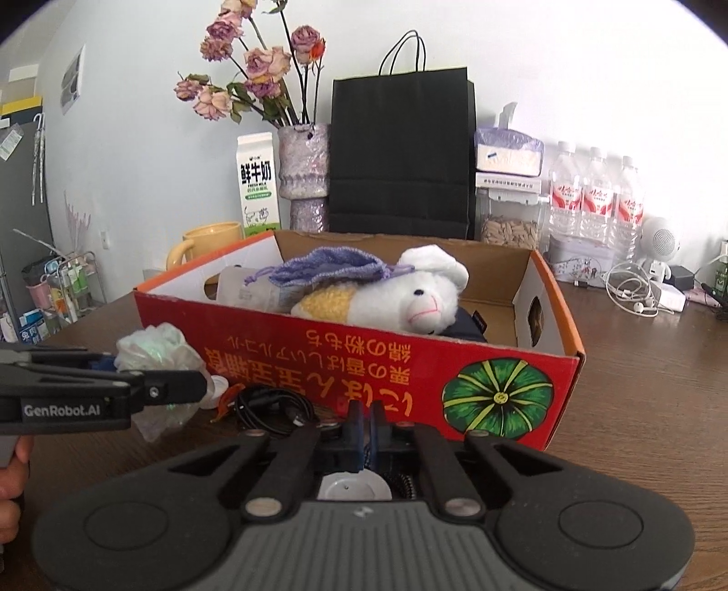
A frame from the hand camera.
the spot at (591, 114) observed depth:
409 millimeters.
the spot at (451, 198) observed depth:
493 millimeters.
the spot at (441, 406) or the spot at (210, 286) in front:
The spot at (441, 406).
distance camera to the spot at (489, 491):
67 millimeters.
